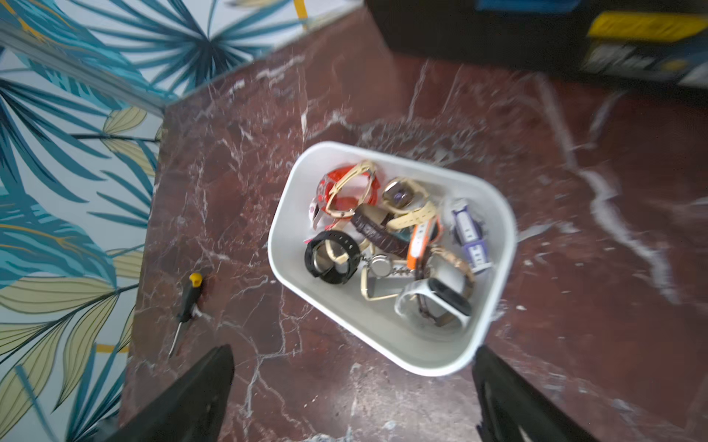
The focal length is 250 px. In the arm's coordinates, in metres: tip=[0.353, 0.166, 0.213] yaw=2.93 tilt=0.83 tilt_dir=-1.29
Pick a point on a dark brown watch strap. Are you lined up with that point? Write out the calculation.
Dark brown watch strap: pixel (370, 218)
Where the gripper would land, going straight down: (430, 315)
Error right in the image ≈ -0.052 m
Error up in the image ≈ 0.091 m
Image right, in the arm's axes = (cos(yaw), sin(yaw)) = (cos(2.93), sin(2.93)) = (-0.978, 0.210)
Image up, in the arm's axes = (-sin(yaw), cos(yaw)) = (-0.210, -0.978)
Move = error right × image right + error up × image up = -0.052 × (-0.978, 0.210) + 0.091 × (-0.210, -0.978) = (0.032, -0.100) m
Target = tip + move = (0.353, 0.166) + (0.032, -0.100) = (0.385, 0.066) m
Distance to move = √(0.032² + (-0.100)²) = 0.105 m
Lined up (within 0.02 m)? 0.105 ≥ 0.02, so no
